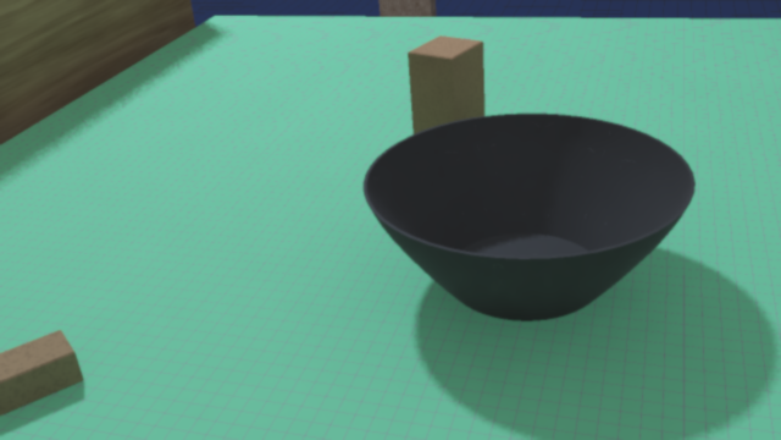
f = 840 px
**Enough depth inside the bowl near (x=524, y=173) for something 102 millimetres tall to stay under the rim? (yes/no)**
no

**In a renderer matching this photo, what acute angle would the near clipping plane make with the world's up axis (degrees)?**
29°

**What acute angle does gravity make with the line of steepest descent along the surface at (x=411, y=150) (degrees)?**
23°

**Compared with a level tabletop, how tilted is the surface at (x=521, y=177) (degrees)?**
55°

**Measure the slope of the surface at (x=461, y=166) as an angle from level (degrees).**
58°

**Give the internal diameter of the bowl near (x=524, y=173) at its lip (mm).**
170 millimetres

